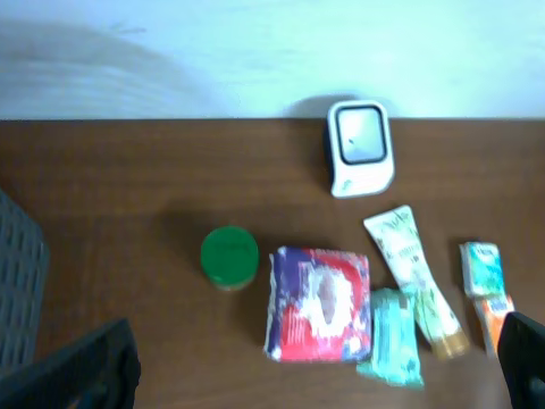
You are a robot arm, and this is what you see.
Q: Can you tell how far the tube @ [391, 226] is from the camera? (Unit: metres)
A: approximately 0.547 m
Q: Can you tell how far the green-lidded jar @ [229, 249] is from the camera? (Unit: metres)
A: approximately 0.429 m
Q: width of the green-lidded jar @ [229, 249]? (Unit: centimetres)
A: approximately 6.4 cm
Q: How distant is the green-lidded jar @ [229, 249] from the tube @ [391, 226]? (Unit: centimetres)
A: approximately 24.1 cm
